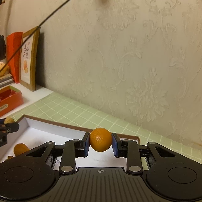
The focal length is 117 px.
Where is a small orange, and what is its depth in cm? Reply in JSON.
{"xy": [101, 141], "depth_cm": 12.7}
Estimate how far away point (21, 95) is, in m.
0.415
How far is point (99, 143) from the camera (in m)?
0.126
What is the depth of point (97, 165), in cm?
23.4
